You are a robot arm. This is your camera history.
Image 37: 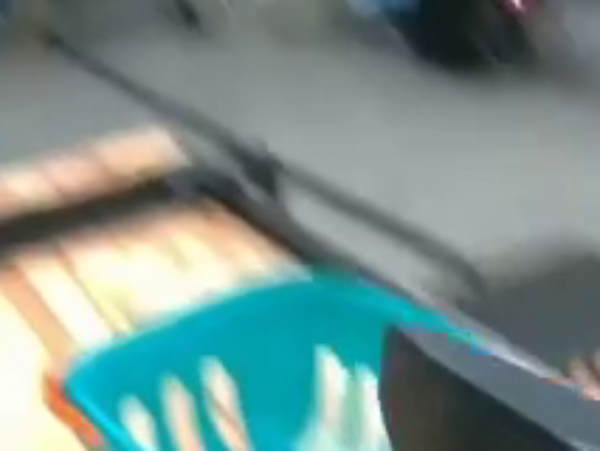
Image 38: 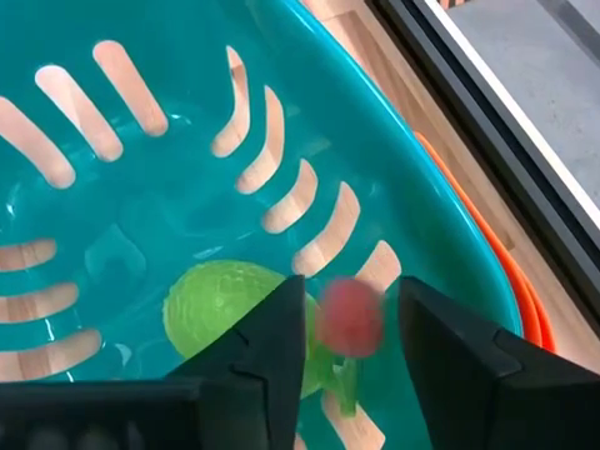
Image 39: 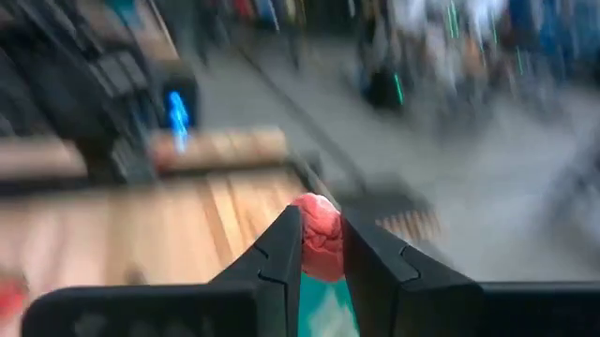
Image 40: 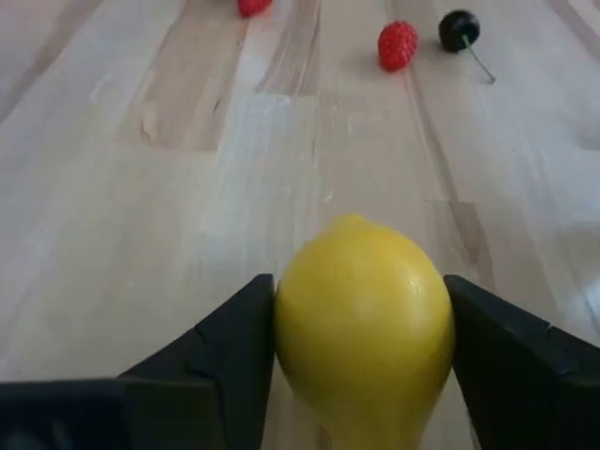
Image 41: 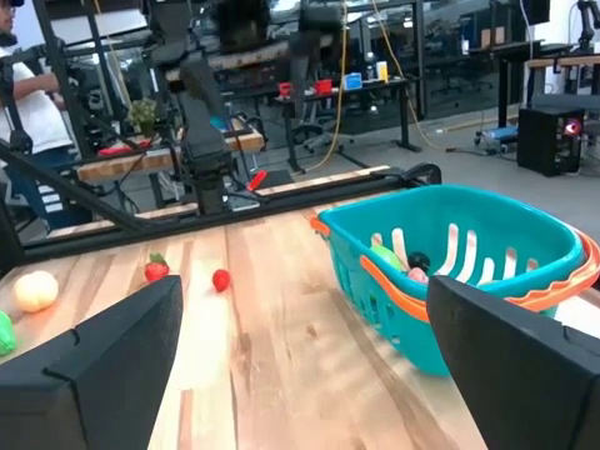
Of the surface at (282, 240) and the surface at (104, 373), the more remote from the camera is the surface at (282, 240).
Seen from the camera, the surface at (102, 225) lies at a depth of 0.78 m.
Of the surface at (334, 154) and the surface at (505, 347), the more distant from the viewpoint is the surface at (334, 154).
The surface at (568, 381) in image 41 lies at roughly 0.07 m from the camera.
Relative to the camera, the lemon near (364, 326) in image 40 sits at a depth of 0.08 m.
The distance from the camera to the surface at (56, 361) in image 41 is 0.06 m.
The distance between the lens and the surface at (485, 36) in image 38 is 1.31 m.
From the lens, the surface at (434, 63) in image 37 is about 3.88 m away.
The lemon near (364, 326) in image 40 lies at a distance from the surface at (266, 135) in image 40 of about 0.12 m.
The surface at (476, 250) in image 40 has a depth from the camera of 0.15 m.
